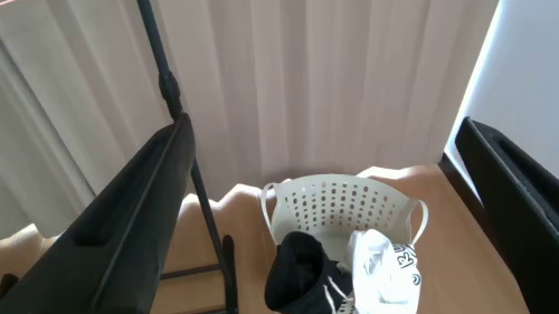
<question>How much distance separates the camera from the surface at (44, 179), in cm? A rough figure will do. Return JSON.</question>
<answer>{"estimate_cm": 131}</answer>
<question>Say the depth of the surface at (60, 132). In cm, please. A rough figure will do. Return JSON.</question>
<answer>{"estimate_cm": 114}</answer>
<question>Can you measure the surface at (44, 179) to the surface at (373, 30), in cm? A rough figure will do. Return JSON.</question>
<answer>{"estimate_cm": 123}</answer>
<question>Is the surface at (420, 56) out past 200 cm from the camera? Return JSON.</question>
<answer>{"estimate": false}</answer>
